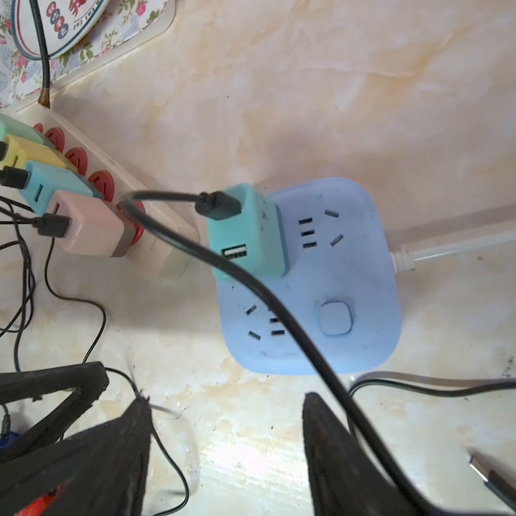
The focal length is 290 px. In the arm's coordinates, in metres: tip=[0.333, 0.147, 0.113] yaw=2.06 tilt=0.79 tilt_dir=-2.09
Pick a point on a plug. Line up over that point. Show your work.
Plug: pixel (100, 233)
Going straight down, the gripper lands at: (290, 371)
Offset right in the picture ≈ -0.114 m
Offset up in the picture ≈ 0.075 m
Picture right, in the arm's axes = (cos(yaw), sin(yaw)) = (cos(2.06), sin(2.06)) = (-0.470, 0.883)
Picture up, in the arm's axes = (-sin(yaw), cos(yaw)) = (-0.883, -0.470)
Move = offset right · picture right + offset up · picture up = -0.114 · (-0.470, 0.883) + 0.075 · (-0.883, -0.470) = (-0.013, -0.136) m
Goal = tip + move = (0.333, 0.147) + (-0.013, -0.136) = (0.320, 0.011) m
Length of the move = √((-0.013)² + (-0.136)²) = 0.137 m
Lined up before moving (within 0.02 m)? 0.137 ≥ 0.02, so no
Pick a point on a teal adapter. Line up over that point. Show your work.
Teal adapter: pixel (247, 235)
Going straight down, the gripper lands at: (290, 371)
Offset right in the picture ≈ -0.004 m
Offset up in the picture ≈ 0.061 m
Picture right, in the arm's axes = (cos(yaw), sin(yaw)) = (cos(2.06), sin(2.06)) = (-0.470, 0.883)
Picture up, in the arm's axes = (-sin(yaw), cos(yaw)) = (-0.883, -0.470)
Move = offset right · picture right + offset up · picture up = -0.004 · (-0.470, 0.883) + 0.061 · (-0.883, -0.470) = (-0.052, -0.032) m
Goal = tip + move = (0.333, 0.147) + (-0.052, -0.032) = (0.281, 0.115) m
Length of the move = √((-0.052)² + (-0.032)²) = 0.061 m
Lined up before moving (within 0.02 m)? 0.061 ≥ 0.02, so no
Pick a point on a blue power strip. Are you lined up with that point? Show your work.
Blue power strip: pixel (338, 291)
Going straight down, the gripper lands at: (290, 371)
Offset right in the picture ≈ 0.027 m
Offset up in the picture ≈ 0.040 m
Picture right, in the arm's axes = (cos(yaw), sin(yaw)) = (cos(2.06), sin(2.06)) = (-0.470, 0.883)
Picture up, in the arm's axes = (-sin(yaw), cos(yaw)) = (-0.883, -0.470)
Move = offset right · picture right + offset up · picture up = 0.027 · (-0.470, 0.883) + 0.040 · (-0.883, -0.470) = (-0.048, 0.005) m
Goal = tip + move = (0.333, 0.147) + (-0.048, 0.005) = (0.285, 0.152) m
Length of the move = √((-0.048)² + 0.005²) = 0.048 m
Lined up (within 0.02 m)? 0.048 ≥ 0.02, so no
